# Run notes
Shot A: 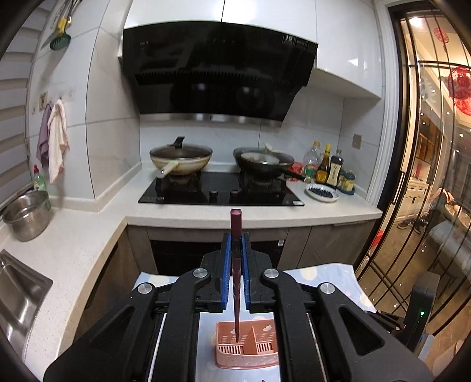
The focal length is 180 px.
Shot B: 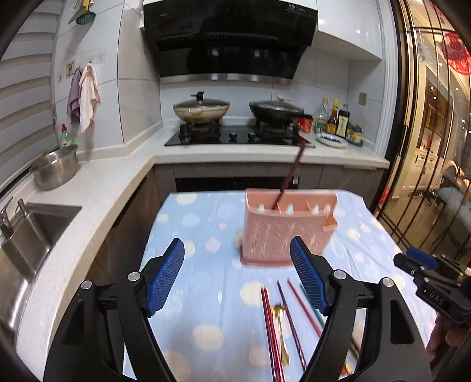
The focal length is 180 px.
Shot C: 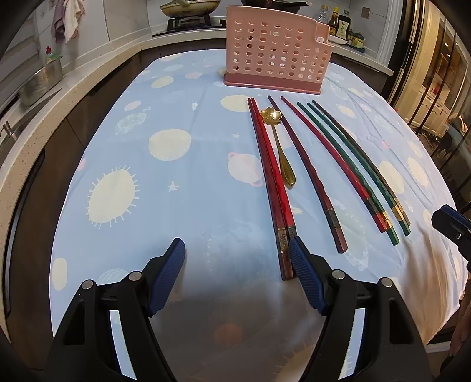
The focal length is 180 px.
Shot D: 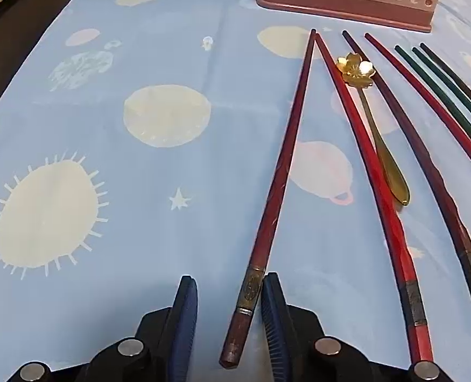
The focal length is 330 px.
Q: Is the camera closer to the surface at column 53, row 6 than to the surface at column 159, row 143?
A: no
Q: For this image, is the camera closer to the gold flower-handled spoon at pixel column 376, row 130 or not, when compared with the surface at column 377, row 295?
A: no
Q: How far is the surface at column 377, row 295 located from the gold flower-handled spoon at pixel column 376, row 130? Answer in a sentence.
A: In the real scene, the surface at column 377, row 295 and the gold flower-handled spoon at pixel column 376, row 130 are separated by 9.8 cm, point to point.
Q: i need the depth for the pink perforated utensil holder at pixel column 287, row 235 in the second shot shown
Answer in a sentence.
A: The range from the camera to the pink perforated utensil holder at pixel column 287, row 235 in the second shot shown is 30.0 cm.
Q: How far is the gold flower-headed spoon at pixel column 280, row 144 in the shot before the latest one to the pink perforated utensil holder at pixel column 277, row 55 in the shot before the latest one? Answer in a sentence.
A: distance from the gold flower-headed spoon at pixel column 280, row 144 in the shot before the latest one to the pink perforated utensil holder at pixel column 277, row 55 in the shot before the latest one is roughly 16.7 cm
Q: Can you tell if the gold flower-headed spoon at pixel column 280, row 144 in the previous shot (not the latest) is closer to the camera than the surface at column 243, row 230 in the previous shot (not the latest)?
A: no
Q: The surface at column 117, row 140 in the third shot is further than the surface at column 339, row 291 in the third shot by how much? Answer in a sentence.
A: The front-to-back separation from the surface at column 339, row 291 in the third shot back to the surface at column 117, row 140 in the third shot is 13.1 cm.
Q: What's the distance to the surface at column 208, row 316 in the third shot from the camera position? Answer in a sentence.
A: The camera sees the surface at column 208, row 316 in the third shot at a depth of 10.0 cm.
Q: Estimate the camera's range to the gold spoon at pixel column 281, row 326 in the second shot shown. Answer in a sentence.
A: The estimated depth of the gold spoon at pixel column 281, row 326 in the second shot shown from the camera is 23.5 cm.
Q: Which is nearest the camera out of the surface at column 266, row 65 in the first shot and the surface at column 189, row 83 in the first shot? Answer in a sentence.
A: Weighing the surface at column 266, row 65 in the first shot against the surface at column 189, row 83 in the first shot for camera distance, the nearer is the surface at column 266, row 65 in the first shot.
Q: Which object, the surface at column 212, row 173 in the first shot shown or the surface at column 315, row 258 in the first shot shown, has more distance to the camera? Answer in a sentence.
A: When the surface at column 212, row 173 in the first shot shown and the surface at column 315, row 258 in the first shot shown are compared by camera distance, the farther is the surface at column 212, row 173 in the first shot shown.
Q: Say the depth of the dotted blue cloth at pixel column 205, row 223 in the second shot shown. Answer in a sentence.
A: From the lens, the dotted blue cloth at pixel column 205, row 223 in the second shot shown is about 45.4 cm away.
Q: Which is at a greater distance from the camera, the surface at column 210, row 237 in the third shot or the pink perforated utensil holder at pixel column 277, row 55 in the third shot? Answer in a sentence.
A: Out of the surface at column 210, row 237 in the third shot and the pink perforated utensil holder at pixel column 277, row 55 in the third shot, the one further from the camera is the pink perforated utensil holder at pixel column 277, row 55 in the third shot.
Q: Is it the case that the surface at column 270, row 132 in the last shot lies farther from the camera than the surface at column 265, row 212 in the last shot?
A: yes
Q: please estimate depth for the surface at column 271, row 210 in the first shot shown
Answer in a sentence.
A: Judging by eye, the surface at column 271, row 210 in the first shot shown is 76.2 cm from the camera.
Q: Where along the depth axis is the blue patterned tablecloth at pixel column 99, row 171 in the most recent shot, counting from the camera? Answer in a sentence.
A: The blue patterned tablecloth at pixel column 99, row 171 in the most recent shot has a depth from the camera of 15.7 cm.
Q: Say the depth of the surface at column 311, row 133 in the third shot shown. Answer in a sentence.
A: Along the camera's viewing axis, the surface at column 311, row 133 in the third shot shown is 20.7 cm out.
